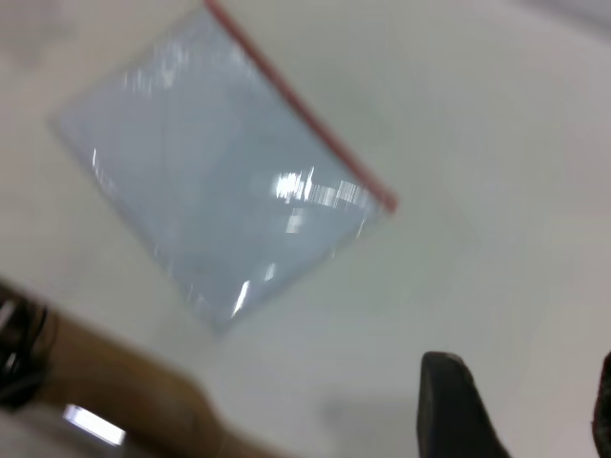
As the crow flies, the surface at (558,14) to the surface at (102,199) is 55 centimeters.
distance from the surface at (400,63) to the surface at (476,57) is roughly 9 centimeters
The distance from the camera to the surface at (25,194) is 62 centimeters.
